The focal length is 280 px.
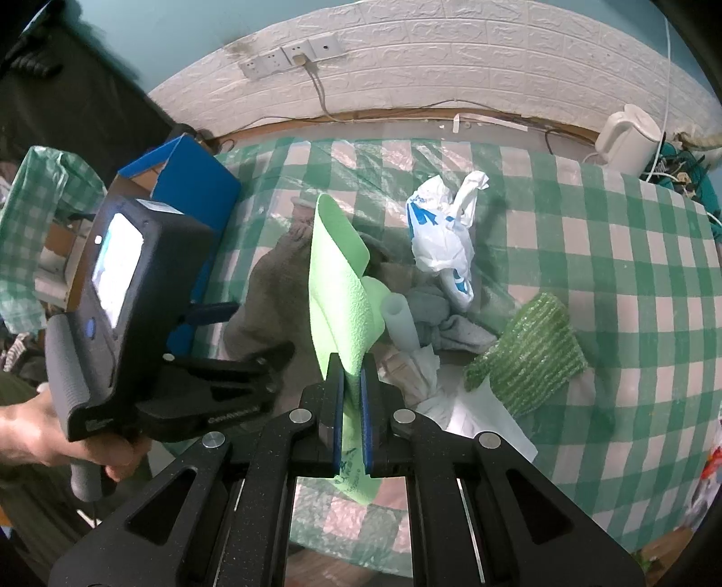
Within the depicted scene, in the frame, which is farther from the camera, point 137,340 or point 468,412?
point 468,412

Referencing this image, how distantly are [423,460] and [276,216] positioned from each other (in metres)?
0.259

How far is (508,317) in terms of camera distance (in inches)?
7.89

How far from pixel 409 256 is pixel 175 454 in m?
0.334

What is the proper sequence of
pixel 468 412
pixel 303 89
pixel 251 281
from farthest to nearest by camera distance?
pixel 303 89 → pixel 251 281 → pixel 468 412

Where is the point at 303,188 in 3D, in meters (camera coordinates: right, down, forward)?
(-0.048, -0.108, 0.273)

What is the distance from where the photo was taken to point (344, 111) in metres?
0.784

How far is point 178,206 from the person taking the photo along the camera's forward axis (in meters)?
0.241

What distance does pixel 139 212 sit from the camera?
0.091 m

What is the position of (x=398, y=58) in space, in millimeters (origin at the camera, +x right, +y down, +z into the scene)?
(131, -618, 536)

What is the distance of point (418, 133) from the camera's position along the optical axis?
27.91 inches

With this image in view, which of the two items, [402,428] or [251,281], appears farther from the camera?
[251,281]

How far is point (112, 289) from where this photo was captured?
90mm

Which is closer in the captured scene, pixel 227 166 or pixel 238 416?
pixel 238 416

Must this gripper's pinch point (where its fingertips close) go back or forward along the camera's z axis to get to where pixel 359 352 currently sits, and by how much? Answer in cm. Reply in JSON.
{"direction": "back", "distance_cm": 1.9}

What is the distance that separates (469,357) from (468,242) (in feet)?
0.272

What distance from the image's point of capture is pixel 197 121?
892 mm

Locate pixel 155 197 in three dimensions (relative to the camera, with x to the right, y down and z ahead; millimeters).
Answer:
(-187, -92, 211)

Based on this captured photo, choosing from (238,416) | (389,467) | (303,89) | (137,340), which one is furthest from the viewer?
(303,89)

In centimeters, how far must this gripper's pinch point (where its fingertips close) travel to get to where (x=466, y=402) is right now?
10.0

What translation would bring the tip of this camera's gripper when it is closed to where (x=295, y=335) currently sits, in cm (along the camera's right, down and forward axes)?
(-3.8, -0.6, 6.2)

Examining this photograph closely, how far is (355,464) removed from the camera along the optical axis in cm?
10.9

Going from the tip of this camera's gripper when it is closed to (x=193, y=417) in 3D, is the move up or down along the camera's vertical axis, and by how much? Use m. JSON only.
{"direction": "down", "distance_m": 0.019}

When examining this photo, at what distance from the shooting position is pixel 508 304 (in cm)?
20.3

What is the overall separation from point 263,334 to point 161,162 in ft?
0.946

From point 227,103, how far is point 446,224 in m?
1.034

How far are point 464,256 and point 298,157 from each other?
0.219 metres
